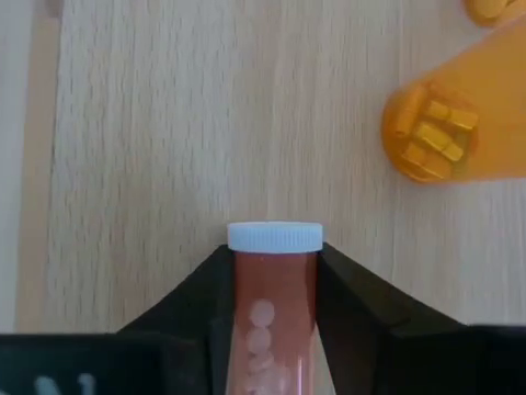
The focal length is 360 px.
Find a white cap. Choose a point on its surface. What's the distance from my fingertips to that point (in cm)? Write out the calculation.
Where the fingertips would meet: pixel (269, 260), depth ≈ 10.9 cm
White cap: pixel (275, 237), depth ≈ 9.1 cm
Forward = object depth - fingertip depth = 9.1 - 10.9 = -1.8 cm
Right of the fingertips ≈ 0.0 cm
Down from the fingertips ≈ -0.9 cm
Distance = sqrt(forward^2 + right^2 + down^2) = sqrt((-1.8)^2 + 0.0^2 + (-0.9)^2) = 2.0 cm
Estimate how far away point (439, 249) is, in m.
0.127
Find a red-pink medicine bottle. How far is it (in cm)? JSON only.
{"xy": [275, 318], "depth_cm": 9.1}
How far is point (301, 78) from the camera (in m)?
0.118
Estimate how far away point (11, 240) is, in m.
0.136
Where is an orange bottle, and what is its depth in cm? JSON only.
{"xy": [478, 121], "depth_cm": 8.9}
